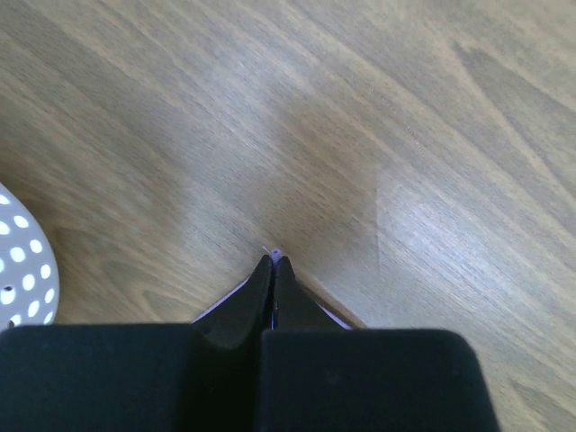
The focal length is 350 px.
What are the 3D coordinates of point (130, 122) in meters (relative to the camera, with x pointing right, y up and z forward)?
(-0.068, 0.041, 0.147)

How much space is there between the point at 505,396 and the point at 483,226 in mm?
90

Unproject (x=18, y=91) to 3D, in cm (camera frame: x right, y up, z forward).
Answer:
(-11.4, 5.4, 14.7)

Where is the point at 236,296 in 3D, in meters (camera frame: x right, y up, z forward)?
(-0.015, -0.021, 0.098)

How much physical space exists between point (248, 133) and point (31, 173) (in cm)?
10.0

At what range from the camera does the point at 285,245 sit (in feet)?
0.52

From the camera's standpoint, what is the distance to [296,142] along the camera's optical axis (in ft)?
0.48

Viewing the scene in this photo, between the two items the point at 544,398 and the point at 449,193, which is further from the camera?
the point at 544,398

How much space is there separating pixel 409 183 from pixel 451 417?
12.9cm

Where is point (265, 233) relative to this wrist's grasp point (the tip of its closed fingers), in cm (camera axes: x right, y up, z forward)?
(-0.5, 1.3, 0.8)

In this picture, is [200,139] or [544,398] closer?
[200,139]

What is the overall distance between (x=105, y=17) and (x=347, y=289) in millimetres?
151

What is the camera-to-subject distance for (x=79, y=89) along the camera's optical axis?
0.14 m

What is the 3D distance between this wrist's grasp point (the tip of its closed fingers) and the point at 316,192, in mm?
35

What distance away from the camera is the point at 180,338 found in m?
0.03

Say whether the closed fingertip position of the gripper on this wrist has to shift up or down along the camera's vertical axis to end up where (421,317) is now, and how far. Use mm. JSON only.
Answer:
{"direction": "down", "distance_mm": 26}

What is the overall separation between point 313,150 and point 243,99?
0.04 m

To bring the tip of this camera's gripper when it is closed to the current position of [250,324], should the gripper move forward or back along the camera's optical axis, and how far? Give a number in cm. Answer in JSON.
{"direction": "back", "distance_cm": 7.1}

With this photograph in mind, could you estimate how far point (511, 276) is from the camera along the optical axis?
15.6cm

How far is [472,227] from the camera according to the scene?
0.15m

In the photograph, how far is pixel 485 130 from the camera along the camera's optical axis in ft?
0.46

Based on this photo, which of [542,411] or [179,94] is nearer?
[179,94]

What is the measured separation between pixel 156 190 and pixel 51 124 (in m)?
0.05

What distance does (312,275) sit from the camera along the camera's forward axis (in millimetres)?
161

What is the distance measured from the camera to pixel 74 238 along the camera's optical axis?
16.2 centimetres
